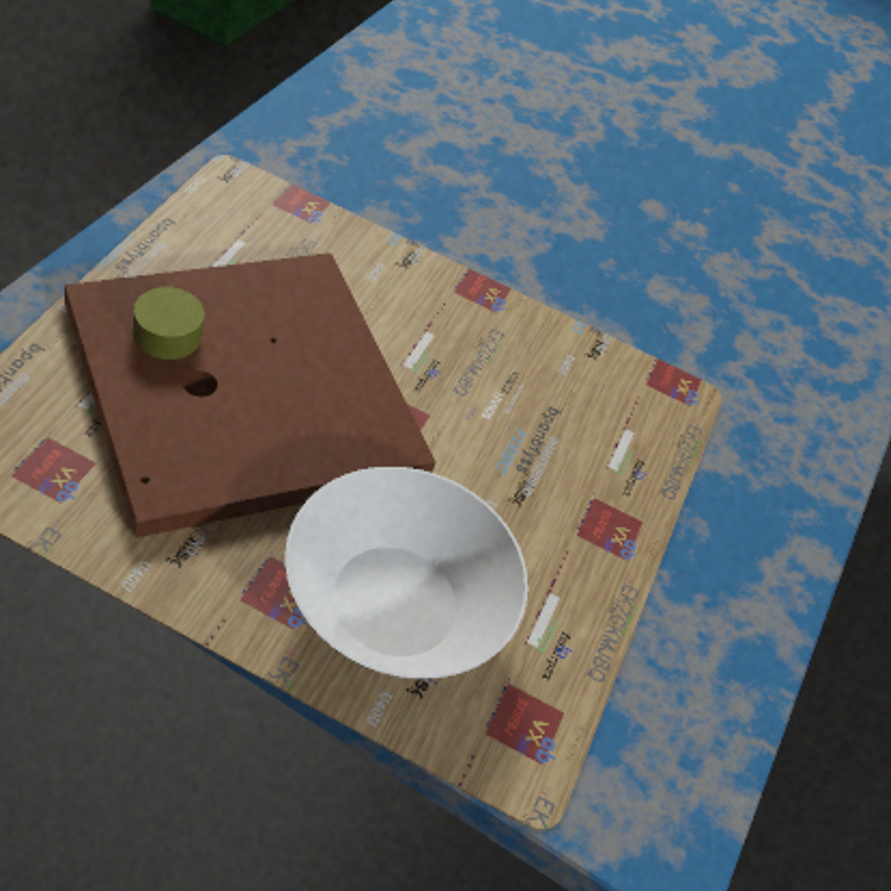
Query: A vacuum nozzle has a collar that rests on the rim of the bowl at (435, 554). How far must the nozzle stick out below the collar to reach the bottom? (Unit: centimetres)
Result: 3.6 cm
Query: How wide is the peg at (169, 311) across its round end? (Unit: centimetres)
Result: 4.3 cm
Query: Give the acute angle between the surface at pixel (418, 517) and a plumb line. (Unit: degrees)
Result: 43°
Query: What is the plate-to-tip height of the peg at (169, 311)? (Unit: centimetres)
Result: 2.1 cm
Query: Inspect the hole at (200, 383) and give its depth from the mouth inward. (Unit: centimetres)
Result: 1.2 cm
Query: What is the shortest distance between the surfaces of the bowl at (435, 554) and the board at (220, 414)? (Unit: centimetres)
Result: 2.6 cm
